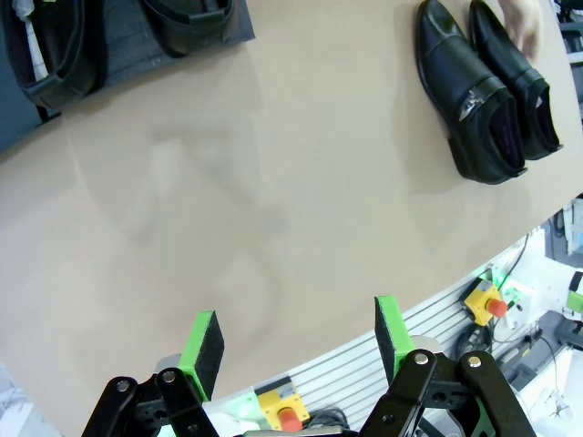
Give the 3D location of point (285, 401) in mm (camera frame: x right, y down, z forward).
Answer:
(-16, 313, 525)

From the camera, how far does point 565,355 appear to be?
796mm

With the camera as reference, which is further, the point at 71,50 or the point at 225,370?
the point at 225,370

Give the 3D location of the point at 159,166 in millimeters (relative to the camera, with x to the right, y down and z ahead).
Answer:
(-145, -62, 332)

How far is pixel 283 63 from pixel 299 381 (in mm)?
541

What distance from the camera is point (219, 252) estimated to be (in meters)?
0.37

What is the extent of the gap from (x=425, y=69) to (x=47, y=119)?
17.71 inches

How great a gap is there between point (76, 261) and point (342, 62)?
391 mm

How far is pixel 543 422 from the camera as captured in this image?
733 millimetres

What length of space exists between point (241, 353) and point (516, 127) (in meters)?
0.47

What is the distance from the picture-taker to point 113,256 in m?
0.33

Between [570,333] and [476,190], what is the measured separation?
0.91 metres

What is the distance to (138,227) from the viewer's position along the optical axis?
1.102ft

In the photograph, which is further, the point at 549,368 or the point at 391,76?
the point at 549,368

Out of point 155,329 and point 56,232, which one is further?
point 155,329

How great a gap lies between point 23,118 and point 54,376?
0.33m

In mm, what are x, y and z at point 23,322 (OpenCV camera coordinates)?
(-347, 126, 306)

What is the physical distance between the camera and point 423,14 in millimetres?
361

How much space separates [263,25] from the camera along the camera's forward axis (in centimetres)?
33.3

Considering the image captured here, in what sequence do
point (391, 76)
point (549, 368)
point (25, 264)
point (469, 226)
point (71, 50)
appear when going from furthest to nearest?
point (549, 368), point (469, 226), point (391, 76), point (25, 264), point (71, 50)

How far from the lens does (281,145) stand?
1.201 feet

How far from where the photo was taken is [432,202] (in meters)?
0.44

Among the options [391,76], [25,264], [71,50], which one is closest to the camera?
[71,50]
